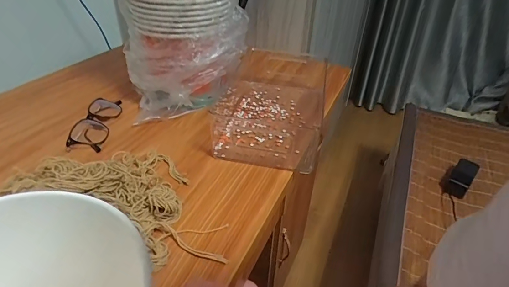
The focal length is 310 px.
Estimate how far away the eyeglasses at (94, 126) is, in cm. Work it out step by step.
Endpoints: (98, 97), (69, 150)
Actual size ≈ 9.6 cm
Apparent size = √((98 - 69)² + (150 - 97)²) = 60 px
Distance from the camera = focal length × actual size / apparent size = 310 × 9.6 / 60 = 49.6 cm
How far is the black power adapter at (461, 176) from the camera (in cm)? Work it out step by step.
Endpoints: (470, 160), (450, 195)
Actual size ≈ 11.4 cm
Apparent size = √((470 - 450)² + (195 - 160)²) = 40 px
Distance from the camera = focal length × actual size / apparent size = 310 × 11.4 / 40 = 88.3 cm
